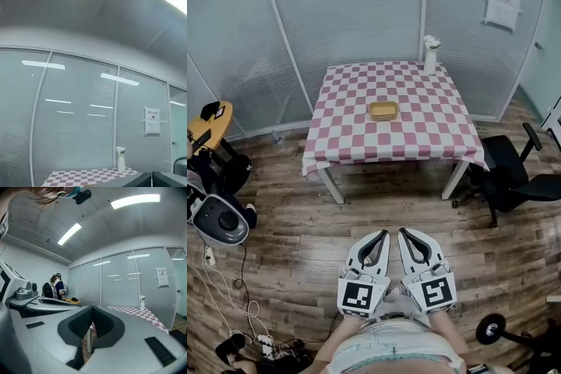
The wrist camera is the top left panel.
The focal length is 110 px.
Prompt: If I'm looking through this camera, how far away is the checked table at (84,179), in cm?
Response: It's about 98.7 cm away.

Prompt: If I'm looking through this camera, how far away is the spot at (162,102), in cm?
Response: It's about 179.8 cm away.

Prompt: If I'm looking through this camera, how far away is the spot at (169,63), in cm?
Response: It's about 218.6 cm away.

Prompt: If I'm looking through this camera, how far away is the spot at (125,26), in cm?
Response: It's about 223.8 cm away.

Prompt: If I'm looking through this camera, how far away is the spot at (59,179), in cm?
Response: It's about 97.2 cm away.

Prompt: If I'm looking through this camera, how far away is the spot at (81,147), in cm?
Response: It's about 142.9 cm away.

